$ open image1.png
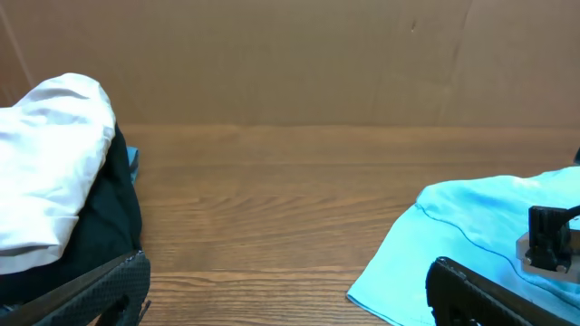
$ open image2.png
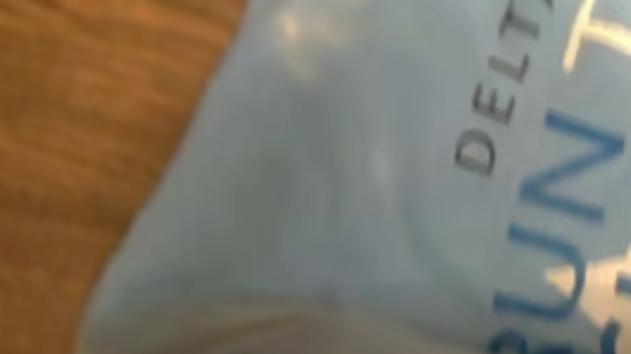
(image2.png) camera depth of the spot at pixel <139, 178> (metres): 0.269
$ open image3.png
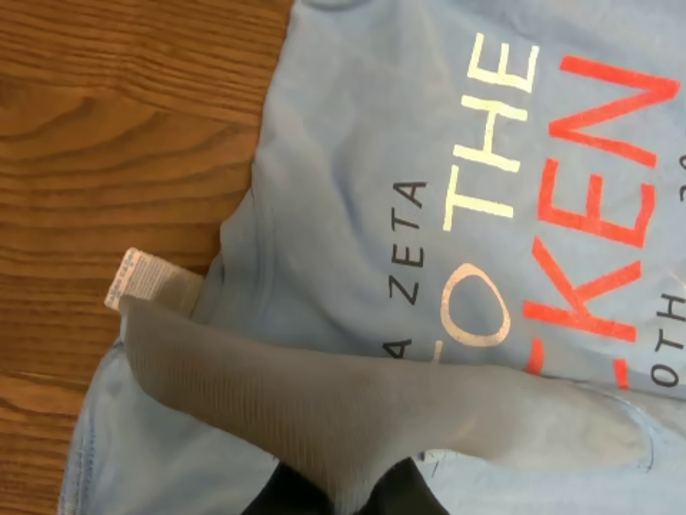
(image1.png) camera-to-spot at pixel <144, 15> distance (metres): 0.504
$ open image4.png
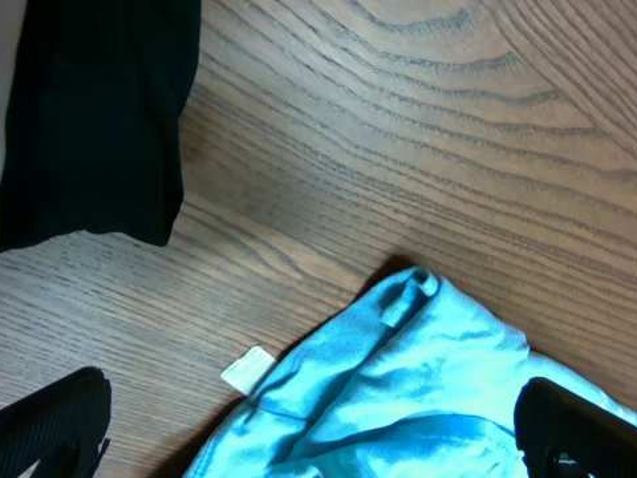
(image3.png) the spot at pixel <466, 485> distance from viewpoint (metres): 0.202
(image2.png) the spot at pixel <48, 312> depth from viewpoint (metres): 0.269
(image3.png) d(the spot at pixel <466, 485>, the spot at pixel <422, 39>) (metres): 0.203
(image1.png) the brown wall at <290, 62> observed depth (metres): 0.561
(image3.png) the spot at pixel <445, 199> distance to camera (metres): 0.210
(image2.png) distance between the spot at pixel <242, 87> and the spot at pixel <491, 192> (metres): 0.091
